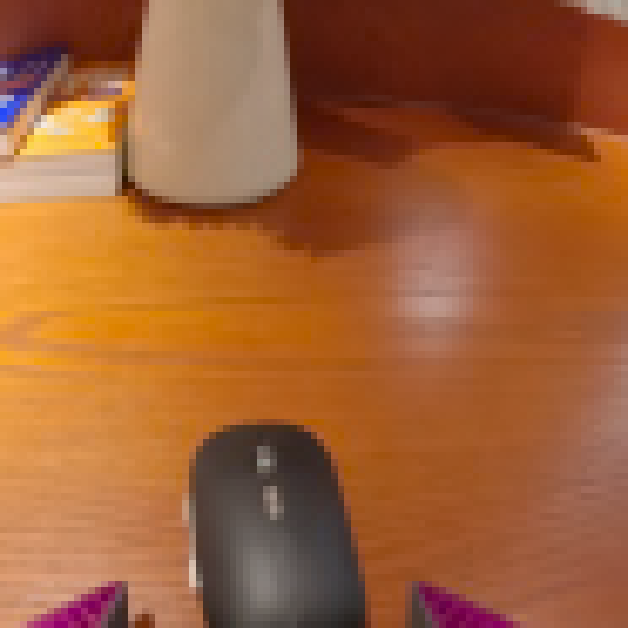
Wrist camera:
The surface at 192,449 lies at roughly 252 millimeters from the camera.
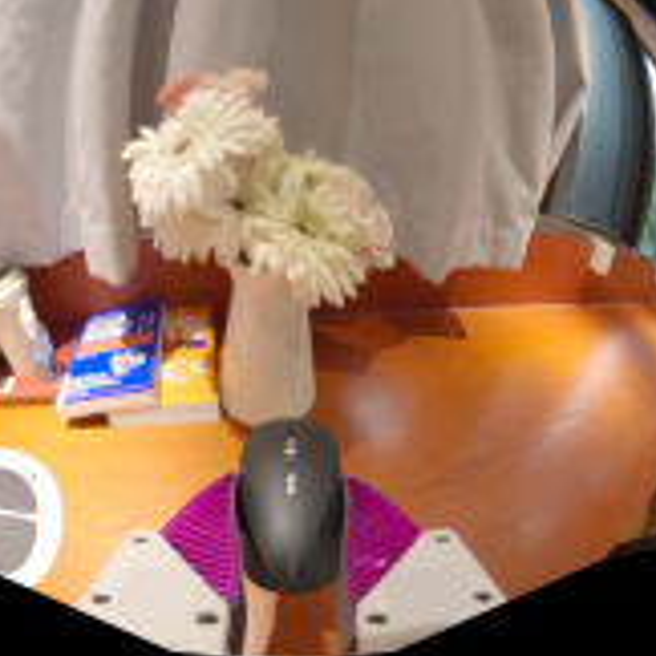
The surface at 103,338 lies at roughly 453 millimeters from the camera.
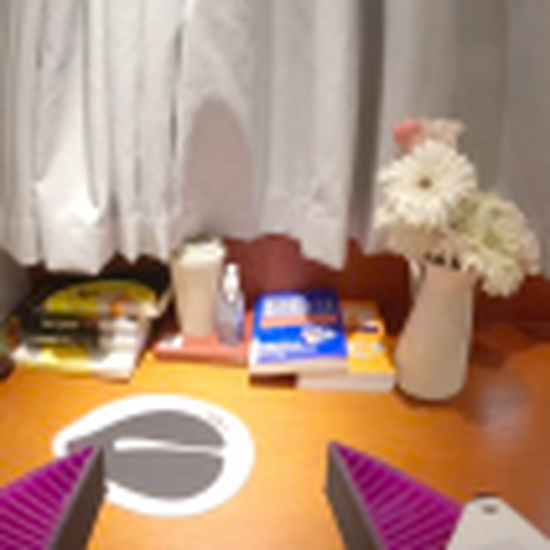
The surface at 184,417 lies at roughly 604 millimeters from the camera.
